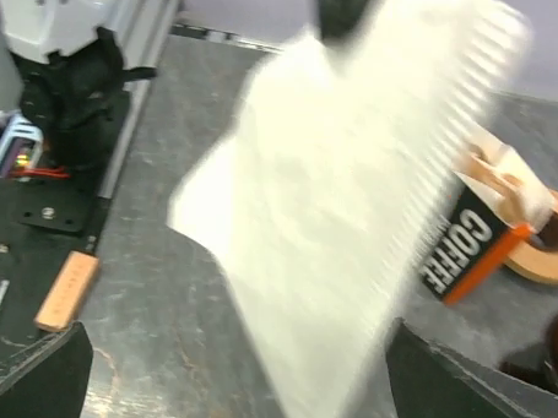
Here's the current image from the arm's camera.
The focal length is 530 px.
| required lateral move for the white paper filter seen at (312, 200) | right |
